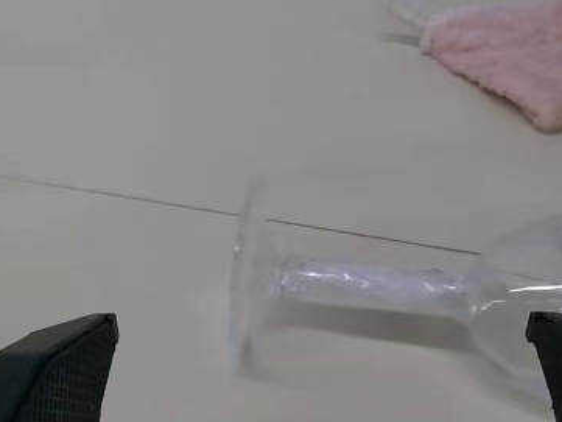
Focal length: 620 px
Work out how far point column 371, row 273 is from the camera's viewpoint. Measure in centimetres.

25.3 cm.

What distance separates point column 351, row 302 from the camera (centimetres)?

24.6 cm.

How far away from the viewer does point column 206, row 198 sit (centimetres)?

29.9 cm.

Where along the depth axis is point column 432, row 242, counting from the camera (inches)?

10.9 in.

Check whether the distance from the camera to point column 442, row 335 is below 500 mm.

Yep.

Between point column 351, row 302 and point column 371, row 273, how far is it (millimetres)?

16 mm.

